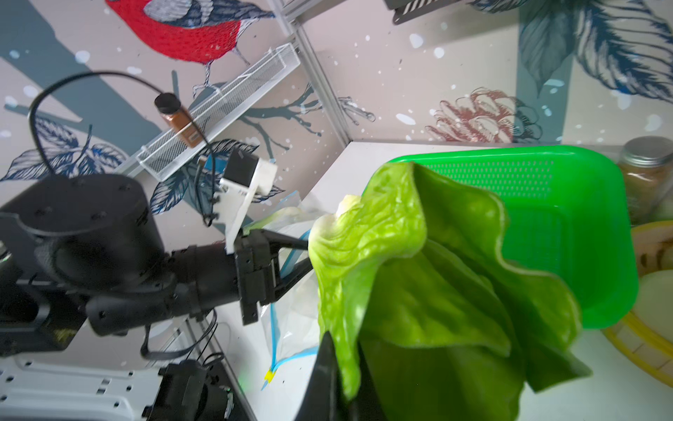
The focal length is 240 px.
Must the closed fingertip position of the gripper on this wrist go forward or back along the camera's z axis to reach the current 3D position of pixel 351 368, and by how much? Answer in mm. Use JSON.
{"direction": "back", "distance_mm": 29}

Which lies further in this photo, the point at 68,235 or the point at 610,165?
the point at 610,165

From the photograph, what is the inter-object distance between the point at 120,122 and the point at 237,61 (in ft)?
1.020

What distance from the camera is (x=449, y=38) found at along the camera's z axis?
51.9cm

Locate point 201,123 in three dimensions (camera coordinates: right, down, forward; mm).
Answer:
(-335, -194, 578)

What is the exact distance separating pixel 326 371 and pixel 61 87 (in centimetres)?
70.0

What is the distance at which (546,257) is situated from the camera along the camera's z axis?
14.49 inches

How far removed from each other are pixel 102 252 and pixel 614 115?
743mm

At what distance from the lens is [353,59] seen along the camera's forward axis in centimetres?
70.1

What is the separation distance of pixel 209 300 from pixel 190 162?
20.65 inches

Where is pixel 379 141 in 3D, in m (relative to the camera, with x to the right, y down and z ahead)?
(0.154, -0.226, 0.859)

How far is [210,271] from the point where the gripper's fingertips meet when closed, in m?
0.165

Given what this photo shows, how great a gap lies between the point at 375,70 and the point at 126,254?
70.6 centimetres

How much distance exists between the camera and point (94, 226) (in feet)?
0.465

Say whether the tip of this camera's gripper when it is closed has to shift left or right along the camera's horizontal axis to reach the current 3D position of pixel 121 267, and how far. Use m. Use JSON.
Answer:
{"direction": "left", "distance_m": 0.148}

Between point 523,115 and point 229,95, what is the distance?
2.308 ft

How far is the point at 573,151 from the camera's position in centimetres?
35.4

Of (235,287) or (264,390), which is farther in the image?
(264,390)

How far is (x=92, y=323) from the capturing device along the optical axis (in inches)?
7.09

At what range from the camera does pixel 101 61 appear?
47.9 cm

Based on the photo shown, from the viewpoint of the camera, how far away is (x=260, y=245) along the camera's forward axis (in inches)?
8.19

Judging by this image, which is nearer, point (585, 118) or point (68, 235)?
point (68, 235)

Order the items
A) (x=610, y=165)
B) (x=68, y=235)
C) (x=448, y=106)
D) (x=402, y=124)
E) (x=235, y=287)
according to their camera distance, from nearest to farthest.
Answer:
1. (x=68, y=235)
2. (x=235, y=287)
3. (x=610, y=165)
4. (x=448, y=106)
5. (x=402, y=124)

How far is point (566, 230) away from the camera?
378 mm

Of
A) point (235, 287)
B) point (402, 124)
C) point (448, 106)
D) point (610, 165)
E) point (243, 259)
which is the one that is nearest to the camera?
point (243, 259)

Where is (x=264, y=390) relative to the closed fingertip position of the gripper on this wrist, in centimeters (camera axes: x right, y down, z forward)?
(-14.0, 27.3, 35.4)

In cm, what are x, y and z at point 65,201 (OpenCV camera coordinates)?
(-17.4, -0.4, 15.1)
